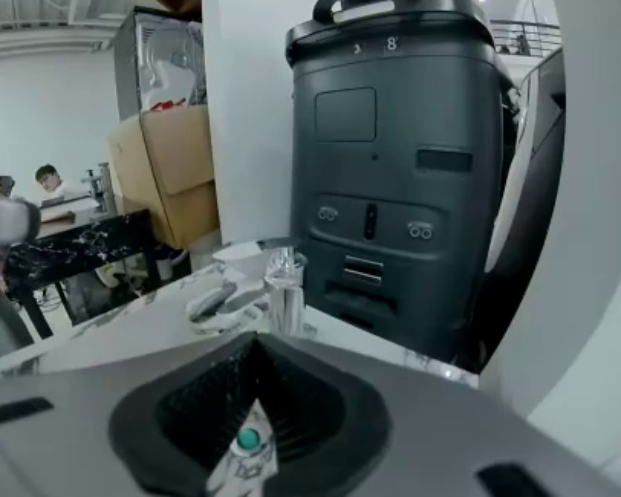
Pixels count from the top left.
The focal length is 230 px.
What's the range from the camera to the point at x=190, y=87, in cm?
113.9 centimeters

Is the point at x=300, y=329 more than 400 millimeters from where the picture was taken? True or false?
false

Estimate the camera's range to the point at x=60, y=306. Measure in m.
1.143 meters

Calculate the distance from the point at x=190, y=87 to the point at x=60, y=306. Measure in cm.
193.8 centimeters

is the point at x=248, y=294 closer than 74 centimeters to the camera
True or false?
true

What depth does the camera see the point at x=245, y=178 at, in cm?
71.7 centimeters

